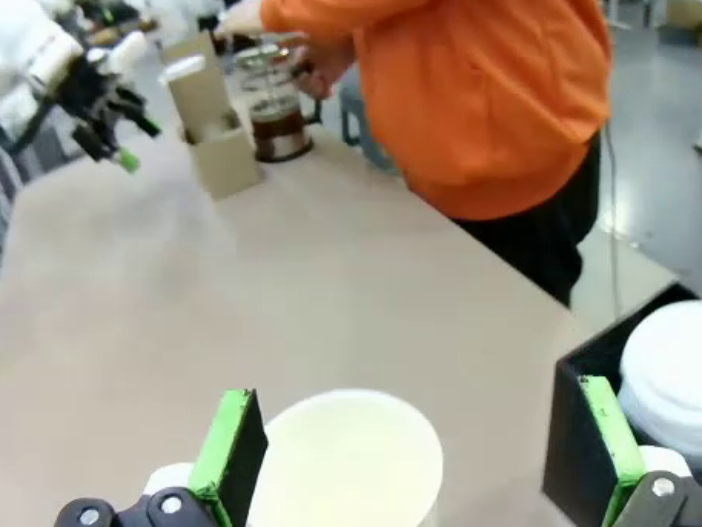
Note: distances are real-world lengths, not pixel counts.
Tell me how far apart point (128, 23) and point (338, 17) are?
2.030 m

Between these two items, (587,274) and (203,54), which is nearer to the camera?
(203,54)

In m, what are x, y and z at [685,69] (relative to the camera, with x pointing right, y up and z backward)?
(2.345, 1.367, -3.281)

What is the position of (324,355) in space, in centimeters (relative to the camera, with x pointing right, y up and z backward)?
(-2.5, -8.6, -51.5)

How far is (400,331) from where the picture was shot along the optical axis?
523 millimetres

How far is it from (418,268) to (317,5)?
12.33 inches

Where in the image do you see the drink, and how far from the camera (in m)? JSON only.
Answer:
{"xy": [278, 139], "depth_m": 0.858}

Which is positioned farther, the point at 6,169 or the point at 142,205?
the point at 6,169

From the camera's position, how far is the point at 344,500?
245 millimetres

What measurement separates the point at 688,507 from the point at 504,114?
0.545 metres

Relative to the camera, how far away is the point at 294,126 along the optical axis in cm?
86.0

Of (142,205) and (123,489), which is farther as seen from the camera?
(142,205)

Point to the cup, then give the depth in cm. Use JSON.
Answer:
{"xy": [349, 489], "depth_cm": 24.9}

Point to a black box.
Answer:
(579, 434)

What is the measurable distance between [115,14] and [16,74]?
6.232ft

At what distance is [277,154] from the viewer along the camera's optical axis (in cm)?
86.8

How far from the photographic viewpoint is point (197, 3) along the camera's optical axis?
579.5cm

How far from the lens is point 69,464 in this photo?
1.500ft

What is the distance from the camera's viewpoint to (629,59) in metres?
3.544

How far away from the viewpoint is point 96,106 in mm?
688
